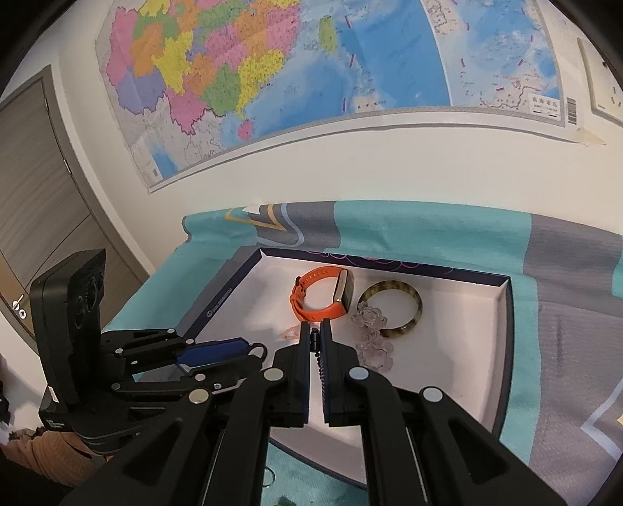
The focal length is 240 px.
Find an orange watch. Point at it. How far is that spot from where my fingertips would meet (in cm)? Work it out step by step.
Where the fingertips would meet: at (314, 334), depth ≈ 12.9 cm
Orange watch: at (342, 296), depth ≈ 21.7 cm
Ahead = object depth - fingertip depth = 21.7 - 12.9 = 8.8 cm
Right of the fingertips ≈ 2.6 cm
Down from the fingertips ≈ -1.2 cm
Distance = √(ahead² + right² + down²) = √(8.8² + 2.6² + (-1.2)²) = 9.3 cm
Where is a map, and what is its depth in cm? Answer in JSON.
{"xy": [202, 79], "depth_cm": 25.5}
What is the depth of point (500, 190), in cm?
19.2
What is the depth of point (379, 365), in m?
0.173
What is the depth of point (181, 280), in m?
0.392
